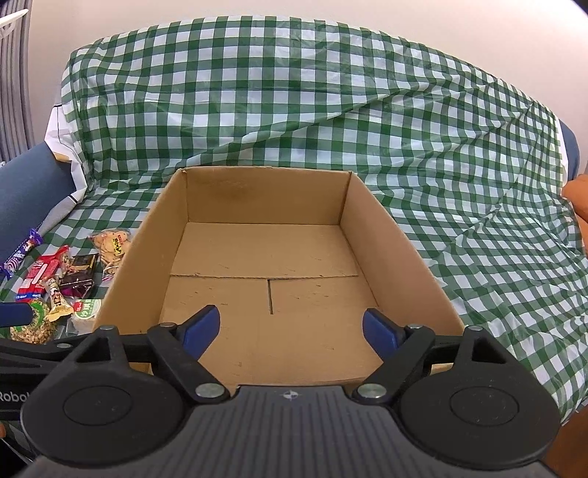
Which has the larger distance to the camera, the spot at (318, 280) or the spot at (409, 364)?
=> Comparing how far the spot at (318, 280) and the spot at (409, 364) are from the camera, the farther is the spot at (318, 280).
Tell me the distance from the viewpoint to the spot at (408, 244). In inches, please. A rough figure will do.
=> In this image, the depth of the spot at (408, 244) is roughly 11 in.
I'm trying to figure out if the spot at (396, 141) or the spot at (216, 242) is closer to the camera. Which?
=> Between the spot at (396, 141) and the spot at (216, 242), the lens is nearest to the spot at (216, 242).
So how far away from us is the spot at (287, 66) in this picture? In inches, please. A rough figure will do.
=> Seen from the camera, the spot at (287, 66) lies at a depth of 21 in.
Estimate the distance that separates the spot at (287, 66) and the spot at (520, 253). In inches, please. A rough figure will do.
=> The 3D distance between the spot at (287, 66) and the spot at (520, 253) comes to 29 in.
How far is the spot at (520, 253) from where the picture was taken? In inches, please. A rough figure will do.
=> The range from the camera to the spot at (520, 253) is 20 in.
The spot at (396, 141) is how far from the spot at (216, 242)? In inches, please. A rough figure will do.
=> The distance from the spot at (216, 242) to the spot at (396, 141) is 20 in.
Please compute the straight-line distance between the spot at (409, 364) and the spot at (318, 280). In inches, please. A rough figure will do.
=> The 3D distance between the spot at (409, 364) and the spot at (318, 280) comes to 12 in.
